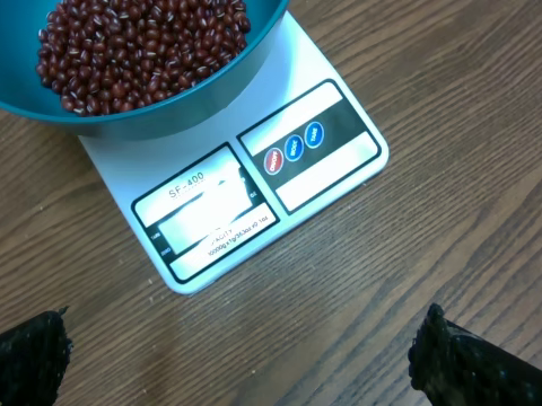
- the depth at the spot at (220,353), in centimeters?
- 20.9 cm.
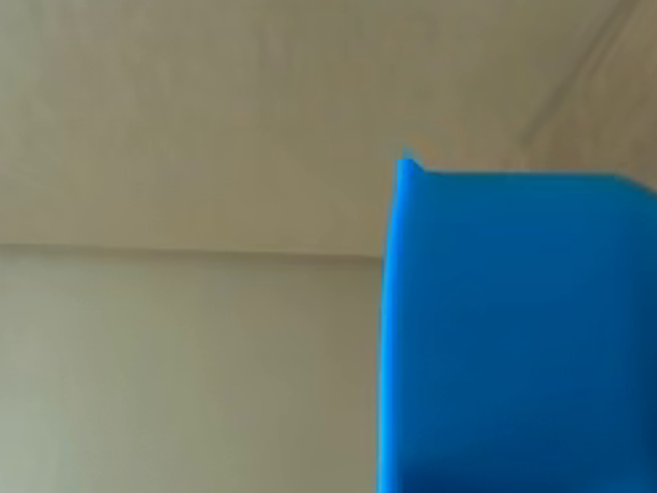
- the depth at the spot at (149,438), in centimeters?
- 114.8 cm.
